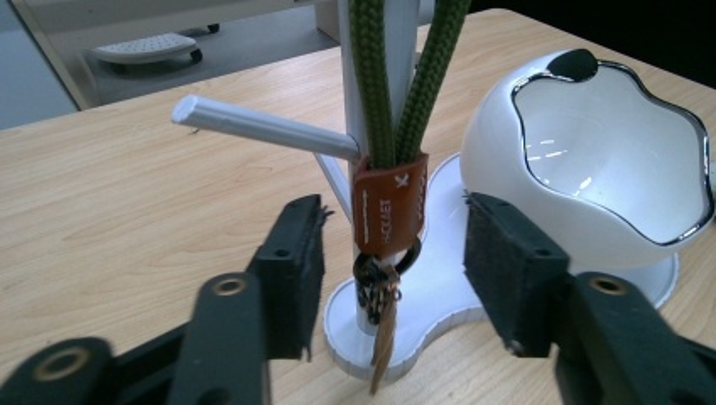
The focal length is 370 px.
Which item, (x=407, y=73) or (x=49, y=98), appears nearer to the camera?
(x=407, y=73)

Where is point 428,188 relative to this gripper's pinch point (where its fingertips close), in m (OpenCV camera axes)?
(0.044, -0.019, 0.169)

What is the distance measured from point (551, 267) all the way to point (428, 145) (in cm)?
27.2

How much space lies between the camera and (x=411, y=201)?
0.372 feet

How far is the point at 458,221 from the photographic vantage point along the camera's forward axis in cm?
25.5

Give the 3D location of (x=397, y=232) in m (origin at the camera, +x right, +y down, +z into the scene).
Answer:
(0.013, 0.009, 0.117)

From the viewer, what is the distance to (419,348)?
0.637 feet

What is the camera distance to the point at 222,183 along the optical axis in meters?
0.300

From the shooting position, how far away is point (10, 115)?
113.7 cm

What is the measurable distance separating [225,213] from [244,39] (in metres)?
2.060

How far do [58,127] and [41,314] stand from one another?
0.724 feet

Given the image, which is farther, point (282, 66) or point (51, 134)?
point (282, 66)

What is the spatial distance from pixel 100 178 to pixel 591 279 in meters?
0.352

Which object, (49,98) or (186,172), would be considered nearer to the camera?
(186,172)

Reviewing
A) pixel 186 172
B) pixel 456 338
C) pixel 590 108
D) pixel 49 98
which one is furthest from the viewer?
pixel 49 98

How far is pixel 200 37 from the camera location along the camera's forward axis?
6.757ft

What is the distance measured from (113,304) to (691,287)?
365 millimetres

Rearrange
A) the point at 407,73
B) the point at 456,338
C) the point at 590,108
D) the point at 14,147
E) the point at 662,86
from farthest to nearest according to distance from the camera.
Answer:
1. the point at 662,86
2. the point at 14,147
3. the point at 590,108
4. the point at 456,338
5. the point at 407,73

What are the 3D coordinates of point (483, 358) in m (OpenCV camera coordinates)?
(0.070, 0.087, 0.203)

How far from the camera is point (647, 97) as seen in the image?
0.225 metres

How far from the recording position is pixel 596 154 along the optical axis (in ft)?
0.826

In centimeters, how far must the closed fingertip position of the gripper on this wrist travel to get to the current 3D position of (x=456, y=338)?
12.9

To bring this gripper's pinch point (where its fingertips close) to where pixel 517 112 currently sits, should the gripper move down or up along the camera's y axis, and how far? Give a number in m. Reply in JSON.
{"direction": "up", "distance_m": 0.054}

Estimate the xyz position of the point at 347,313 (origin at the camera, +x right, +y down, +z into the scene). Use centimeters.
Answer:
(-0.6, 6.3, 20.8)

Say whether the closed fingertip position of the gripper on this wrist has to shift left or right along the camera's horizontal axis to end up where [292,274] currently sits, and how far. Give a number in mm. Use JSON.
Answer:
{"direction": "left", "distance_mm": 22}

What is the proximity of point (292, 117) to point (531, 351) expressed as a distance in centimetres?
32.9

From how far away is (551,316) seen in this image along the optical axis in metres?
0.075
